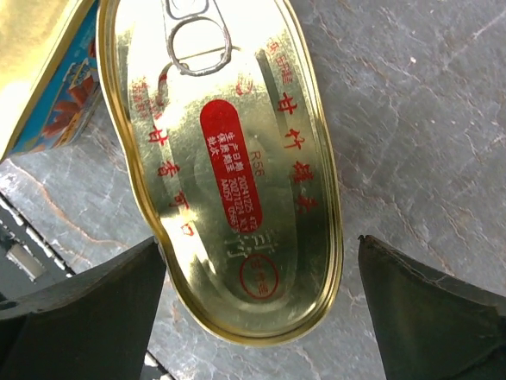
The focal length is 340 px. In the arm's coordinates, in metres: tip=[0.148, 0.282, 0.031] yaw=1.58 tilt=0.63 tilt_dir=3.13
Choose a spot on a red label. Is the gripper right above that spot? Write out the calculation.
Red label: at (220, 123)
Going straight down, the gripper lands at: (261, 246)
Offset right in the image: about -0.014 m
Offset up in the image: about 0.053 m
Image right, in the arm's axes = (cos(yaw), sin(yaw)) = (cos(1.58), sin(1.58)) = (-0.009, 1.000)
Image up, in the arm's axes = (-sin(yaw), cos(yaw)) = (-1.000, -0.009)
Move = offset right * image right + offset up * image up = -0.014 * (-0.009, 1.000) + 0.053 * (-1.000, -0.009) = (-0.053, -0.014) m
Target = tip + move = (0.148, 0.282) + (-0.053, -0.014) = (0.095, 0.268) m
Distance to move = sqrt((-0.053)^2 + (-0.014)^2) = 0.055 m
Lined up (within 0.02 m)? 0.055 >= 0.02, so no
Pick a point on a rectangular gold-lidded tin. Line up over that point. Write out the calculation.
Rectangular gold-lidded tin: at (212, 99)
Going straight down, the gripper lands at: (261, 246)
Offset right in the image: about -0.016 m
Offset up in the image: about 0.061 m
Image right, in the arm's axes = (cos(yaw), sin(yaw)) = (cos(1.58), sin(1.58)) = (-0.009, 1.000)
Image up, in the arm's axes = (-sin(yaw), cos(yaw)) = (-1.000, -0.009)
Move = offset right * image right + offset up * image up = -0.016 * (-0.009, 1.000) + 0.061 * (-1.000, -0.009) = (-0.061, -0.017) m
Target = tip + move = (0.148, 0.282) + (-0.061, -0.017) = (0.087, 0.265) m
Distance to move = sqrt((-0.061)^2 + (-0.017)^2) = 0.063 m
Lined up before moving (within 0.02 m)? 0.063 >= 0.02, so no
